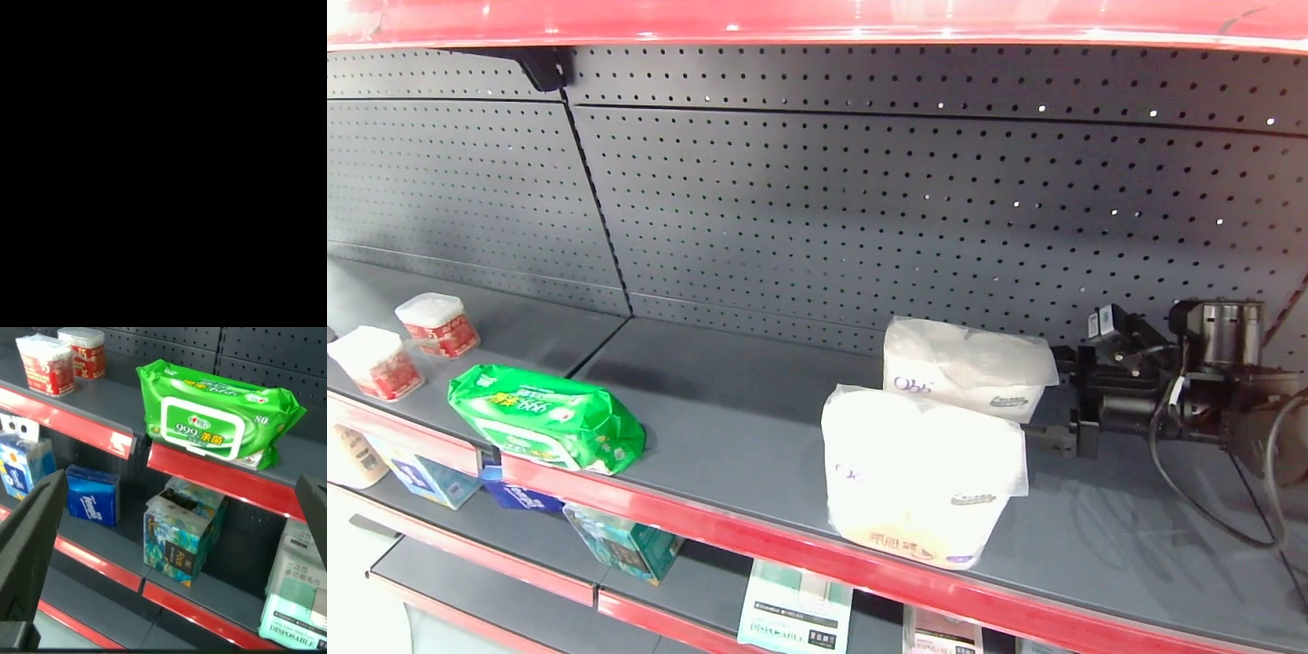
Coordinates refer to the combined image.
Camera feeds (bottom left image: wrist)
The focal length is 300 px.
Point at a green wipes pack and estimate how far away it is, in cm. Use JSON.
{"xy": [219, 411], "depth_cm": 36.8}
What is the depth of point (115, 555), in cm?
79.5
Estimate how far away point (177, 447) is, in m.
0.444
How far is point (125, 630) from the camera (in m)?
1.005
